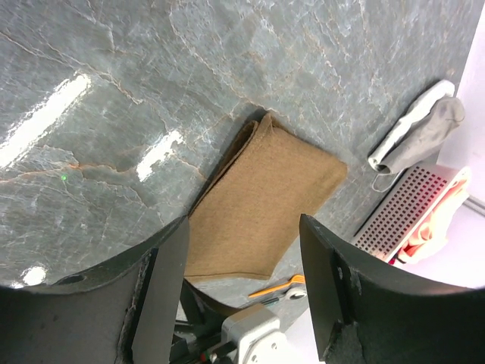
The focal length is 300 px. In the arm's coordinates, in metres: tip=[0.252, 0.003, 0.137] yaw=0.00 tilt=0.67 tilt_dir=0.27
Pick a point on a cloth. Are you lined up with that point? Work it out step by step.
Cloth: at (275, 178)
Going straight down, the gripper lands at: (140, 119)
Offset right in the image ≈ 0.139 m
Offset up in the image ≈ -0.125 m
Image right, in the arm's axes = (cos(yaw), sin(yaw)) = (cos(0.00), sin(0.00)) = (1.000, 0.000)
Image up, in the arm's axes = (-sin(yaw), cos(yaw)) = (0.000, 1.000)
Move = offset right × image right + offset up × image up = 0.139 × (1.000, 0.000) + (-0.125) × (0.000, 1.000) = (0.139, -0.125) m
Goal = tip + move = (0.252, 0.003) + (0.139, -0.125) = (0.391, -0.122) m
Length of the move = √(0.139² + (-0.125)²) = 0.187 m
Lined up (within 0.02 m)? 0.187 ≥ 0.02, so no
